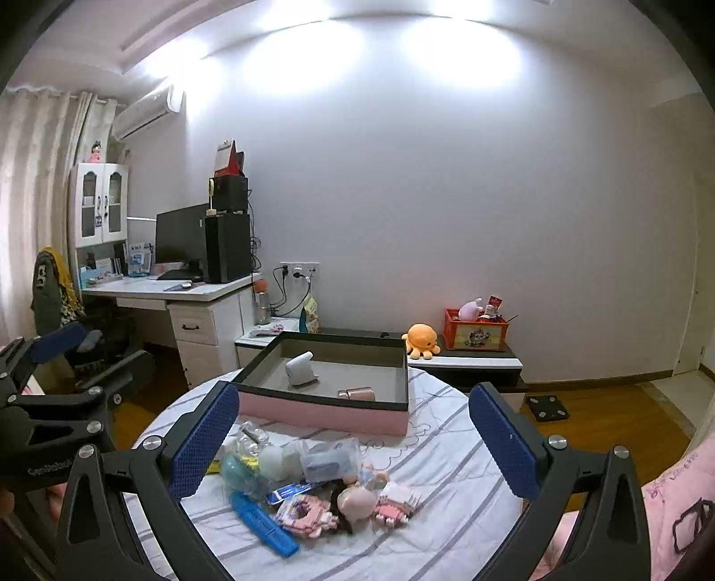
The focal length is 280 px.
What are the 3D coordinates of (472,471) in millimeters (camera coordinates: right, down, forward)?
(153, 208, 278)

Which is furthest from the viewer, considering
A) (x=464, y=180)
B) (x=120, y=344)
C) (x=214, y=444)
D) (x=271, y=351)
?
(x=120, y=344)

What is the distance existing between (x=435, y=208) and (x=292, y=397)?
1289mm

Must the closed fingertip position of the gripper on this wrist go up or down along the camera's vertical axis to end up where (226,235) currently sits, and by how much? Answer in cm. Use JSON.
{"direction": "up", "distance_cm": 40.0}

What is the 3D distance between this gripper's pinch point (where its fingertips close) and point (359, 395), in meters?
0.294

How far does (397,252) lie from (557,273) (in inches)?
39.19

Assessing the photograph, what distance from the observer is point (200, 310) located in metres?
1.138

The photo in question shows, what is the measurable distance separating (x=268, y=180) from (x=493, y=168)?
1288mm

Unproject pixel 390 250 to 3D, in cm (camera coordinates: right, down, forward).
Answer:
(20.9, -30.2, 145.5)

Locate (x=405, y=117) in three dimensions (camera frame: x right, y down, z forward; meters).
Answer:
(0.295, -1.042, 1.237)

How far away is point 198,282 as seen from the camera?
134.5 cm

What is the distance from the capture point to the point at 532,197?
1.226 metres

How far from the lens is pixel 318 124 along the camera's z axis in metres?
1.324

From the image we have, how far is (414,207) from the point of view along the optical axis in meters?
1.373

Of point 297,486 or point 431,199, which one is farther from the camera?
point 431,199

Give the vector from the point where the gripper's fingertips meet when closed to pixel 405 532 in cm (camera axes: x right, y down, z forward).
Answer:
(5.3, 19.3, 7.6)

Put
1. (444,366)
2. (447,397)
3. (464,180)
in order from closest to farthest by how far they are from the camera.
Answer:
(447,397), (444,366), (464,180)

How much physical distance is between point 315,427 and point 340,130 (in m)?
1.494

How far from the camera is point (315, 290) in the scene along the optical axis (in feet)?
5.207

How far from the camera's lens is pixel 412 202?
1.365 metres

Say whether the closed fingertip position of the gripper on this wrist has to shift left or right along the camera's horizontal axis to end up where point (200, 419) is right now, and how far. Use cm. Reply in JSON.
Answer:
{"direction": "left", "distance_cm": 5.2}

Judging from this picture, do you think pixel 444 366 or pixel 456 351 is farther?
pixel 456 351

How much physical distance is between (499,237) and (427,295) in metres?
0.530

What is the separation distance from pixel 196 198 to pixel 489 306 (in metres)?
1.973

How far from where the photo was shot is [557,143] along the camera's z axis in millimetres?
1086

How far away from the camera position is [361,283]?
1530mm

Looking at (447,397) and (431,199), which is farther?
(431,199)
